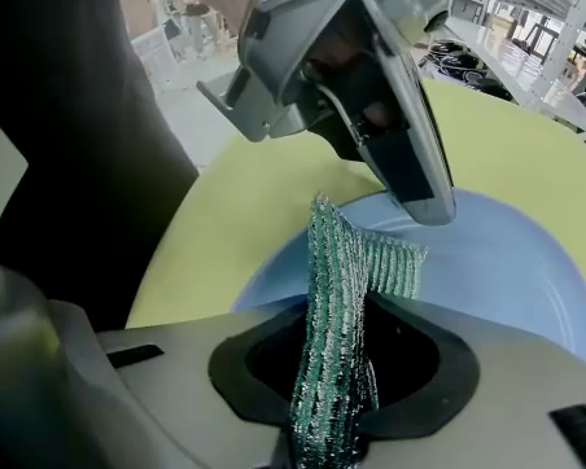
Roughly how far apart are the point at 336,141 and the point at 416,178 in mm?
67

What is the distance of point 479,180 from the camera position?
144mm

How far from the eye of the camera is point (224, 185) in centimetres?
18.0

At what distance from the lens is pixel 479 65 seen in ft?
2.478

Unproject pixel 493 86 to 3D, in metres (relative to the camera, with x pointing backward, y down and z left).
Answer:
(-0.707, -1.100, -1.472)

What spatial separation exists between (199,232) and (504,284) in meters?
0.255

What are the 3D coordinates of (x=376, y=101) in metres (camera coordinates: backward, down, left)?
(-0.061, -0.052, -0.031)

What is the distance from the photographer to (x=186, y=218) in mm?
179

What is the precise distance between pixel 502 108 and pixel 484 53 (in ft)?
2.826

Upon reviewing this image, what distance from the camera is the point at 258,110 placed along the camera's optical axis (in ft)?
0.319

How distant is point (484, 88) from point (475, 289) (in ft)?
5.927

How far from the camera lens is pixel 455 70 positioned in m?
0.896

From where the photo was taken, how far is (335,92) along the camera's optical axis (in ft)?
0.219

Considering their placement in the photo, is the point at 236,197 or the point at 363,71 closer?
the point at 363,71

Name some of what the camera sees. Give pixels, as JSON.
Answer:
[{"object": "green mesh scrubber", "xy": [363, 258]}, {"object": "plate", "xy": [506, 271]}]

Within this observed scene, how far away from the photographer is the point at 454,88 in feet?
0.631

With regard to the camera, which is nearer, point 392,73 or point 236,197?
point 392,73

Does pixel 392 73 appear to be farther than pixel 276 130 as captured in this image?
No
